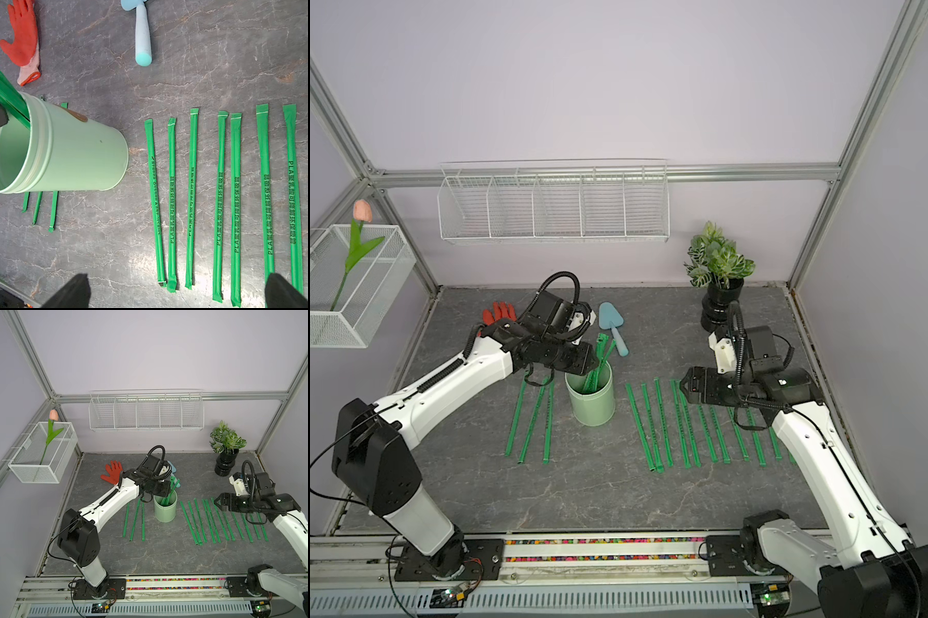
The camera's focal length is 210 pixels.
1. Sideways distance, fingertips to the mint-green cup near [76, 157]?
Left by 122 millimetres
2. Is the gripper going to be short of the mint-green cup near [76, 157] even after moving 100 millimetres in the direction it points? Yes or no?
Yes
